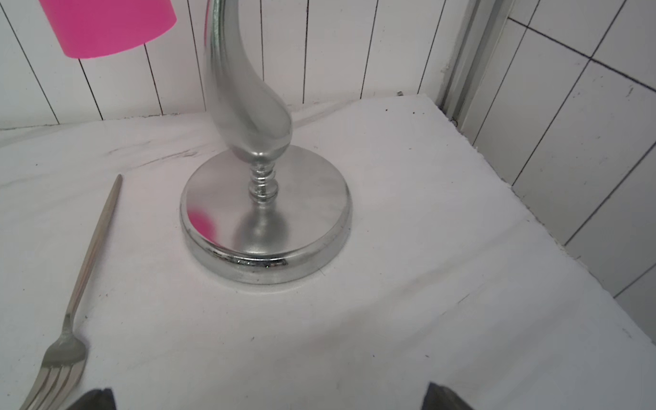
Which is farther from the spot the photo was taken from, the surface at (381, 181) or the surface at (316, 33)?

the surface at (316, 33)

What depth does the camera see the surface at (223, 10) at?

167 millimetres

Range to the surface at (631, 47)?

281 millimetres

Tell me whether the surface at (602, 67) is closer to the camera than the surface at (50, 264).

no

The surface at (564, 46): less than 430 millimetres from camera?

yes

